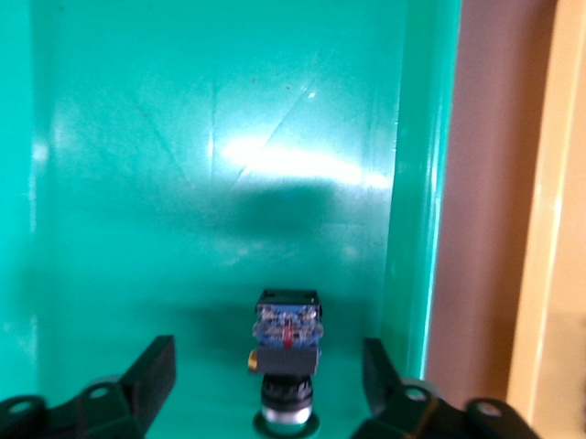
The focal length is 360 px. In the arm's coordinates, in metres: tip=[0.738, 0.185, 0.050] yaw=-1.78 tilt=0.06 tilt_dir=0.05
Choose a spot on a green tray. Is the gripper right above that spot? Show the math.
Green tray: pixel (183, 183)
Going straight down, the gripper lands at: (275, 330)
Gap right in the picture ≈ -0.054 m
Gap up in the picture ≈ 0.080 m
Picture right, in the arm's axes = (cos(yaw), sin(yaw)) = (cos(-1.78), sin(-1.78)) = (-0.208, -0.978)
Picture up, in the arm's axes = (-sin(yaw), cos(yaw)) = (0.978, -0.208)
Move = gap right · picture right + gap up · picture up = -0.054 · (-0.208, -0.978) + 0.080 · (0.978, -0.208) = (0.089, 0.036) m
Goal = tip + move = (0.738, 0.185) + (0.089, 0.036) = (0.827, 0.221) m
Distance to move = √(0.089² + 0.036²) = 0.096 m
Lined up (within 0.02 m)? 0.096 ≥ 0.02, so no
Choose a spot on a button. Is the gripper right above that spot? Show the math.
Button: pixel (287, 348)
Going straight down, the gripper lands at: (275, 330)
Gap right in the picture ≈ 0.007 m
Gap up in the picture ≈ -0.009 m
Picture right, in the arm's axes = (cos(yaw), sin(yaw)) = (cos(-1.78), sin(-1.78)) = (-0.208, -0.978)
Picture up, in the arm's axes = (-sin(yaw), cos(yaw)) = (0.978, -0.208)
Move = gap right · picture right + gap up · picture up = 0.007 · (-0.208, -0.978) + (-0.009) · (0.978, -0.208) = (-0.010, -0.005) m
Goal = tip + move = (0.738, 0.185) + (-0.010, -0.005) = (0.728, 0.180) m
Distance to move = √((-0.010)² + (-0.005)²) = 0.011 m
Lined up (within 0.02 m)? 0.011 < 0.02, so yes
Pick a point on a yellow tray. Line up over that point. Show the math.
Yellow tray: pixel (549, 228)
Going straight down, the gripper lands at: (275, 330)
Gap right in the picture ≈ 0.144 m
Gap up in the picture ≈ 0.054 m
Picture right, in the arm's axes = (cos(yaw), sin(yaw)) = (cos(-1.78), sin(-1.78)) = (-0.208, -0.978)
Picture up, in the arm's axes = (-sin(yaw), cos(yaw)) = (0.978, -0.208)
Move = gap right · picture right + gap up · picture up = 0.144 · (-0.208, -0.978) + 0.054 · (0.978, -0.208) = (0.023, -0.152) m
Goal = tip + move = (0.738, 0.185) + (0.023, -0.152) = (0.761, 0.033) m
Distance to move = √(0.023² + (-0.152)²) = 0.154 m
Already lined up (within 0.02 m)? 0.154 ≥ 0.02, so no
